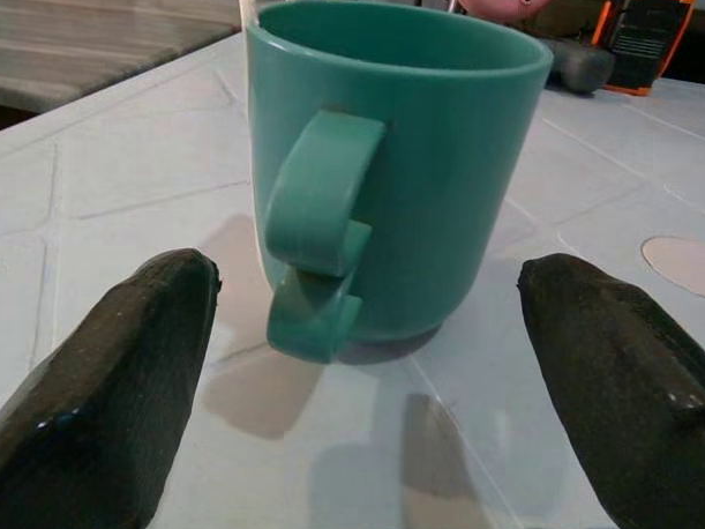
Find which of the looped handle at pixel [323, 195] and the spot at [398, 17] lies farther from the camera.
That's the spot at [398, 17].

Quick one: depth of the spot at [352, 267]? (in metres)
Somewhere near 0.102 metres.

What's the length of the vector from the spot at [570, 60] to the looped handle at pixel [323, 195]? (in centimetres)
Best guess: 39.2 centimetres.

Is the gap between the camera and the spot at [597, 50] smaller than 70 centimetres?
Yes.

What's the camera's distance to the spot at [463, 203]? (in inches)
It's about 4.6 inches away.

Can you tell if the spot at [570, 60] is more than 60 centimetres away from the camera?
No.

